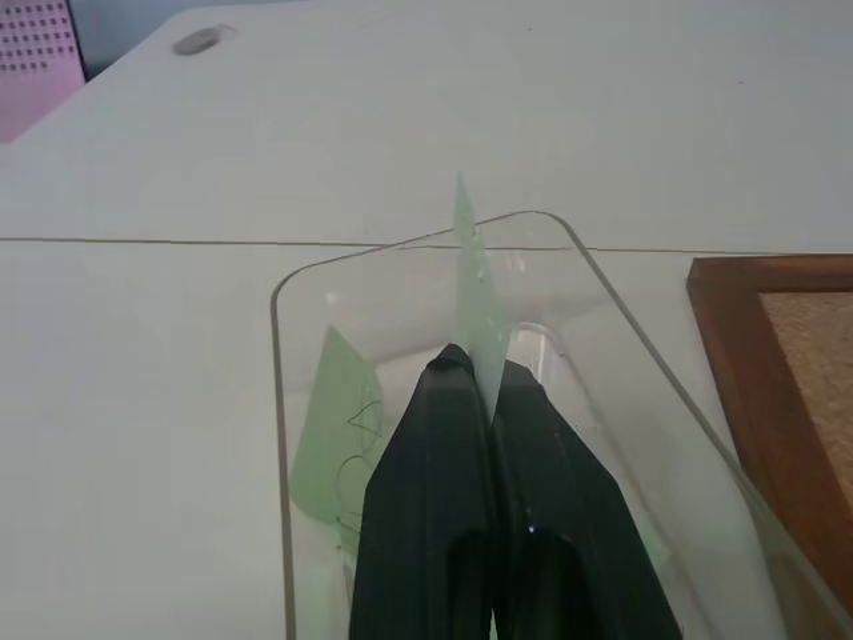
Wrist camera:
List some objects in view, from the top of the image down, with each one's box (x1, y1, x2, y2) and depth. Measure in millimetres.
gray oval object: [172, 28, 221, 56], 541 mm
brown wooden framed corkboard: [688, 256, 853, 612], 190 mm

